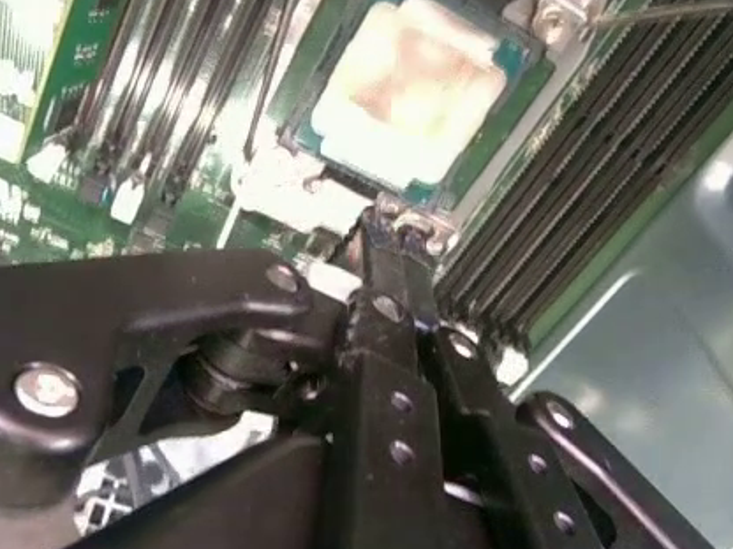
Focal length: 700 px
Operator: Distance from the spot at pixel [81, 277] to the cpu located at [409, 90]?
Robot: Roughly 12.6 cm.
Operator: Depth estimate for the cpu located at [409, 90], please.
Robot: Roughly 19.2 cm.
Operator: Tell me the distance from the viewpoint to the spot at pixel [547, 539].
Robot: Roughly 8.0 cm.
